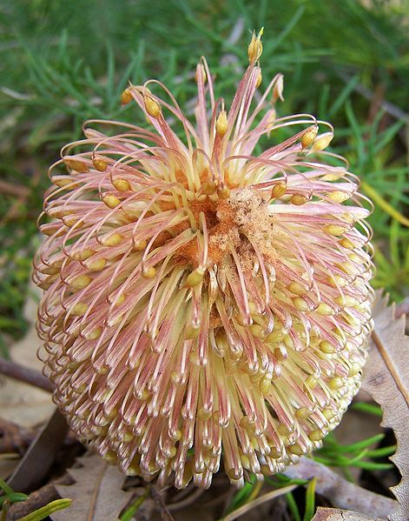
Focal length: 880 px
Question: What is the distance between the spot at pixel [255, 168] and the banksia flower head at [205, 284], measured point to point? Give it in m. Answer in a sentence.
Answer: The distance from the spot at pixel [255, 168] to the banksia flower head at [205, 284] is 0.031 metres.

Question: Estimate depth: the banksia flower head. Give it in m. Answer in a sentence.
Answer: The camera's distance to the banksia flower head comes out to 0.196 metres.

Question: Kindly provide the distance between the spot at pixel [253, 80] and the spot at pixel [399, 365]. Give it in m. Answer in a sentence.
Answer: The 3D distance between the spot at pixel [253, 80] and the spot at pixel [399, 365] comes to 0.080 metres.

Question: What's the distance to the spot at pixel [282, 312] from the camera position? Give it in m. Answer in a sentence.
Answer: From where the picture was taken, the spot at pixel [282, 312] is about 0.193 metres away.

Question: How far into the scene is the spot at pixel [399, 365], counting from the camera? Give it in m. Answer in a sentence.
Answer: The camera depth at the spot at pixel [399, 365] is 0.222 metres.

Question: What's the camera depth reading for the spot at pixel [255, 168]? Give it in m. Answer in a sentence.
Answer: The spot at pixel [255, 168] sits 0.205 metres from the camera.

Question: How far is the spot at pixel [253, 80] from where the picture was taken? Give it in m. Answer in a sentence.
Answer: Relative to the camera, the spot at pixel [253, 80] sits at a depth of 0.208 metres.

